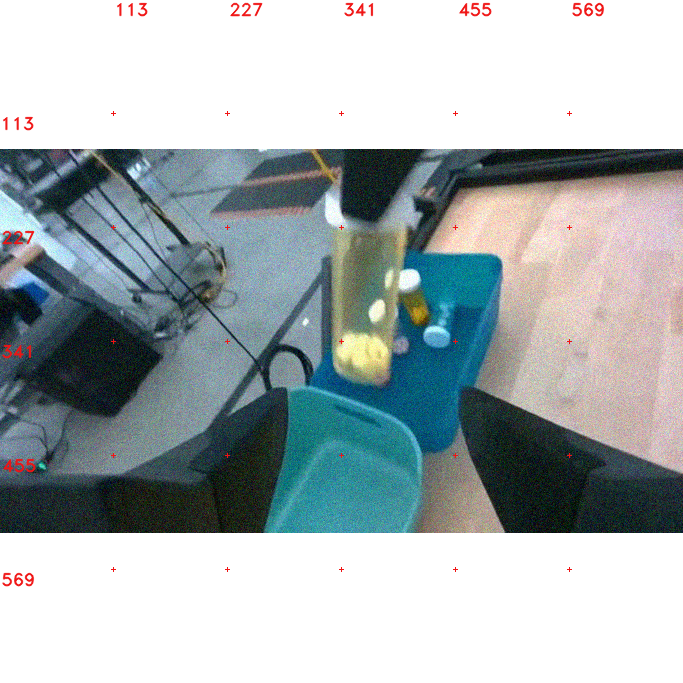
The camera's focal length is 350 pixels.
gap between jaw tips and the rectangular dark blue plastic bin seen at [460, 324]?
About 0.284 m.
